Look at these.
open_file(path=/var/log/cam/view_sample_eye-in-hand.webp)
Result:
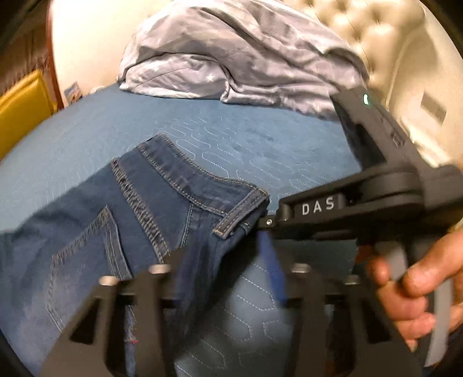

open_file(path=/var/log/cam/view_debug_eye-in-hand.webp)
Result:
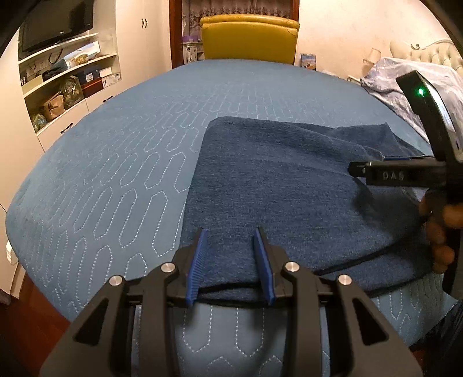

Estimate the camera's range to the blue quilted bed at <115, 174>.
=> 6.9 in.
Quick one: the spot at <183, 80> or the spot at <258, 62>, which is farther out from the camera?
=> The spot at <258, 62>.
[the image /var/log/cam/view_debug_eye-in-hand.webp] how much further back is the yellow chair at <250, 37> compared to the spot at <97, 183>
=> 37.2 in.
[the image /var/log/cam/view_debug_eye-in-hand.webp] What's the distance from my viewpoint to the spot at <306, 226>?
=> 4.7 in.
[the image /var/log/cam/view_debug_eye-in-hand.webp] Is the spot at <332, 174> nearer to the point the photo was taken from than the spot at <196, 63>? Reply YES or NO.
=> YES.
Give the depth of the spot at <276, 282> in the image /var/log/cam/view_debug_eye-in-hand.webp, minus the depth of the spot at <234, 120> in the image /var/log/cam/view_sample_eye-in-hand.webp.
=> -11.3 in.
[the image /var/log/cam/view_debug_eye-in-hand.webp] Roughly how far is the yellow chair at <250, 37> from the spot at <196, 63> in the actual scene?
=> 24.1 in.
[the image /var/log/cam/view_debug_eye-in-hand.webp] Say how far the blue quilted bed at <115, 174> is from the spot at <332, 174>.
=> 9.2 in.
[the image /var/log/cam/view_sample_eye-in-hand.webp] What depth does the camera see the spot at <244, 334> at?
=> 4.2 in.
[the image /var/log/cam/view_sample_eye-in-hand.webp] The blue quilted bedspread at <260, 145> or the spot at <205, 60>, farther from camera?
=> The spot at <205, 60>.
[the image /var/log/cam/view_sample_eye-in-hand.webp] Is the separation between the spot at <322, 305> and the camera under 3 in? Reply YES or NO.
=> YES.
